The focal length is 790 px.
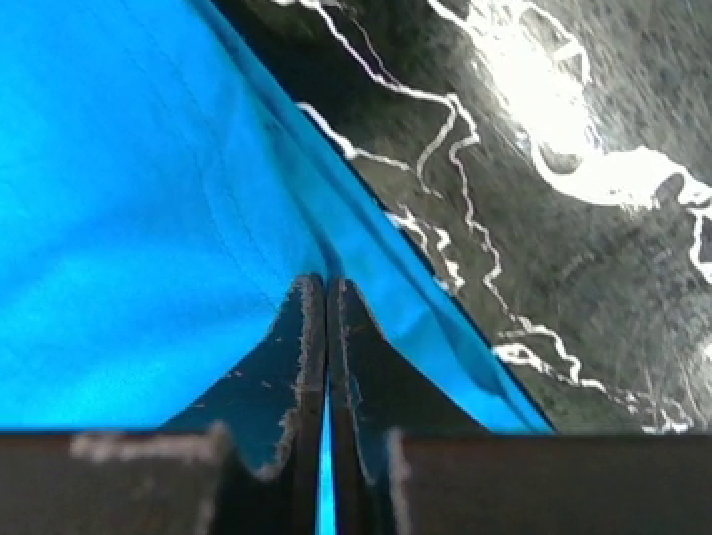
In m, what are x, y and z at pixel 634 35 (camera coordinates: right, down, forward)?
(0.062, -0.052, 0.171)

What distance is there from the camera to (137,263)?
0.652 feet

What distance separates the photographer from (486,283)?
0.674ft

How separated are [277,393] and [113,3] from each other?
0.113m

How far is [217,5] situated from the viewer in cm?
17.1

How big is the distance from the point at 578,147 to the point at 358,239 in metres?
0.057

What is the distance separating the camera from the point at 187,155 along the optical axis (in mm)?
184

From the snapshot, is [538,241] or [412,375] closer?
[412,375]

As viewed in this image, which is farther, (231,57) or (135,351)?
(135,351)

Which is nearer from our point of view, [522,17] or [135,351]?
[522,17]

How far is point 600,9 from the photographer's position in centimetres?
16.9

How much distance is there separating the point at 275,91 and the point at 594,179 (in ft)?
0.260

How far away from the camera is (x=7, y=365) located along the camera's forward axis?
0.217m

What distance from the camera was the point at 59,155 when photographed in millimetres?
186

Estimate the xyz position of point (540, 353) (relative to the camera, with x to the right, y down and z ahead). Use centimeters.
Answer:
(5.0, 2.3, 21.6)

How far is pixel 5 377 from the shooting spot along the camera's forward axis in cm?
21.9

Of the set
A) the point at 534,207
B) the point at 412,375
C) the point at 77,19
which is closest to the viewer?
the point at 412,375

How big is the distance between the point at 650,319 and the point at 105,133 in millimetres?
146

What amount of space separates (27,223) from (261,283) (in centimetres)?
6.1

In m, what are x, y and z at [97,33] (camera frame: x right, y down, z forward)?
(-0.058, -0.053, 0.170)

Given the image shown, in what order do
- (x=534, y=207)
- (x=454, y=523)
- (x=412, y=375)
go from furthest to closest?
(x=534, y=207)
(x=412, y=375)
(x=454, y=523)

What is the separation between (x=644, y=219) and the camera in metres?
0.194

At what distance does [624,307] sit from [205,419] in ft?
0.496
